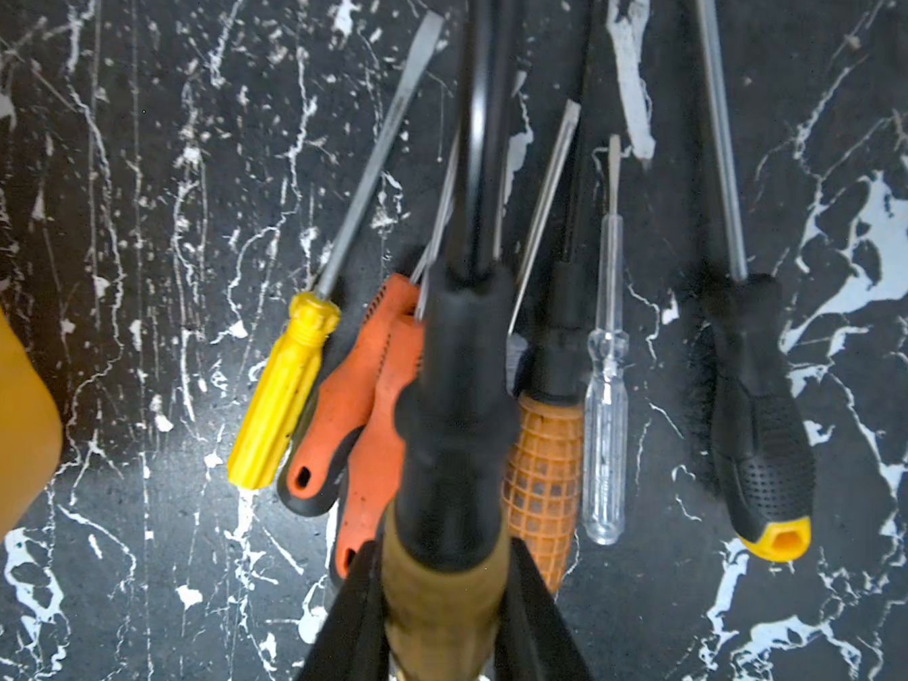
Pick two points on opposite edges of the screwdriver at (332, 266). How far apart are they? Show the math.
Physical size ~ 16.0 cm
Endpoints: (243, 488), (435, 13)
Size in the image = sqrt((435 - 243)**2 + (488 - 13)**2) = 512 px
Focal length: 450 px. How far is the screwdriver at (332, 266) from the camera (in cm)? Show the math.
Distance = focal length * physical size / size in the image = 450 * 16.0 / 512 = 14.1 cm
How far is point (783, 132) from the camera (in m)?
0.143
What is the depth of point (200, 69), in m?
0.152
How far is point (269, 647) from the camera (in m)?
0.196
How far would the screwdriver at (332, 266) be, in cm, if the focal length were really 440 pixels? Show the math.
Distance = focal length * physical size / size in the image = 440 * 16.0 / 512 = 13.8 cm
